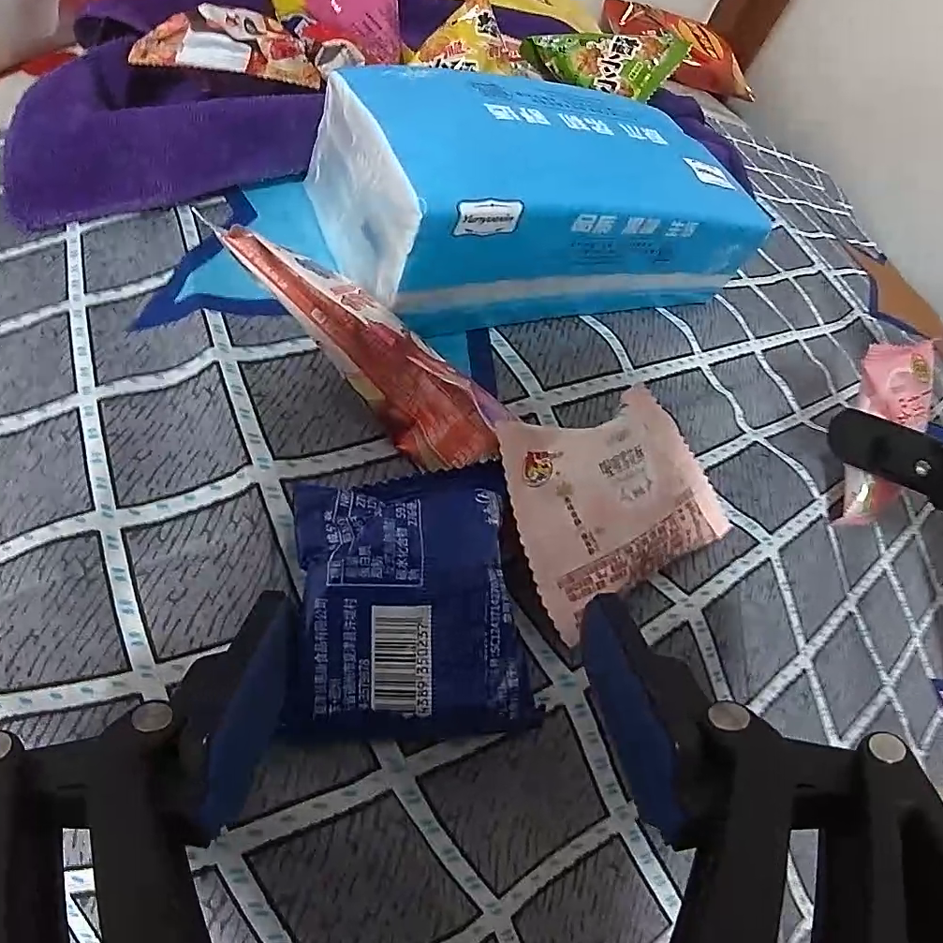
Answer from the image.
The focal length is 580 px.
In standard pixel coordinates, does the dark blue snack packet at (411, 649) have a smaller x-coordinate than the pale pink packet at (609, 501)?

yes

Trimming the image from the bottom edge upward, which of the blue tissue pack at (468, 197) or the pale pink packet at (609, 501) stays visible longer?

the blue tissue pack

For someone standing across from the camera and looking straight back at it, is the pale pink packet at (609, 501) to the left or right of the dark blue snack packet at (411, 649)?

left

